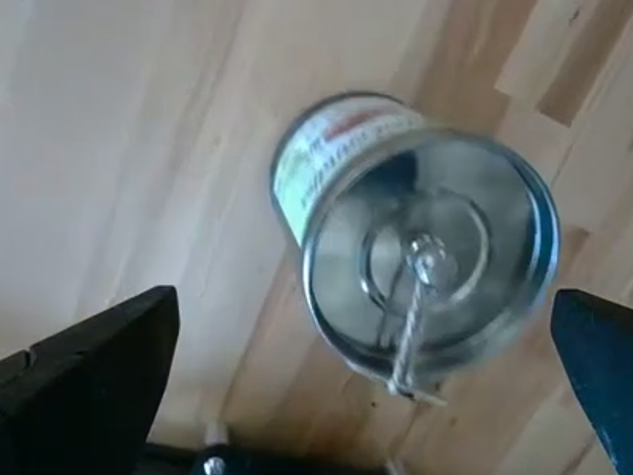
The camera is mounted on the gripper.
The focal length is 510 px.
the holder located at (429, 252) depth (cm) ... 15
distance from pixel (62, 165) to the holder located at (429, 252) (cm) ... 15
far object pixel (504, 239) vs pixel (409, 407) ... pixel (409, 407)
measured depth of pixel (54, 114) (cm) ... 20
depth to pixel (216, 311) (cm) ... 24
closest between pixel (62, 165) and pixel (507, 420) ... pixel (62, 165)
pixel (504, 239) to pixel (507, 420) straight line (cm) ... 19
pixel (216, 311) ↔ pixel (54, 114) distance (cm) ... 11
